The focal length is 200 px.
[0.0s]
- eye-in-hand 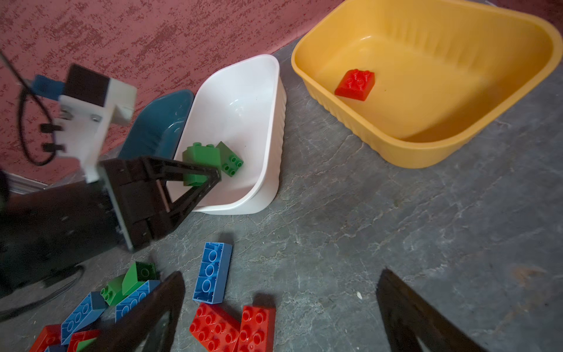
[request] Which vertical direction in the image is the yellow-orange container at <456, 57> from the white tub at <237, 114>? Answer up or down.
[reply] up
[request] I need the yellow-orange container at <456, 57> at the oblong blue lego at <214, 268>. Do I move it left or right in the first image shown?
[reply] left
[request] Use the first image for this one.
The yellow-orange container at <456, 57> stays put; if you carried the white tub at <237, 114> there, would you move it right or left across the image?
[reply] right
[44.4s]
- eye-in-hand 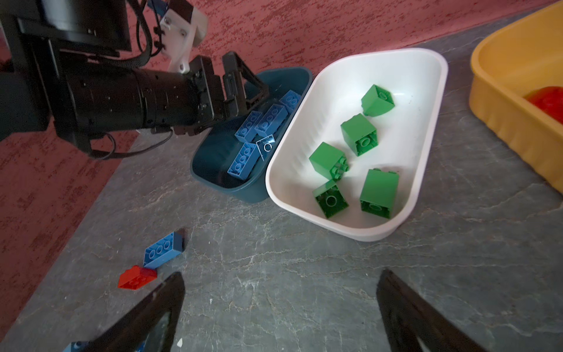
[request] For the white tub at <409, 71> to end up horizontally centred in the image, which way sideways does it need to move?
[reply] left
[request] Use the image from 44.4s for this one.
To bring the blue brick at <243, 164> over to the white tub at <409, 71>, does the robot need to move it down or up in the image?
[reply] up
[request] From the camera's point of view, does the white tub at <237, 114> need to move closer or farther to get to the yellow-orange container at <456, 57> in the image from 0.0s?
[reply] closer
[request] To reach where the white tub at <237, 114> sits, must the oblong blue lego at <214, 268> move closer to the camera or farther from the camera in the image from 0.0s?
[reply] farther
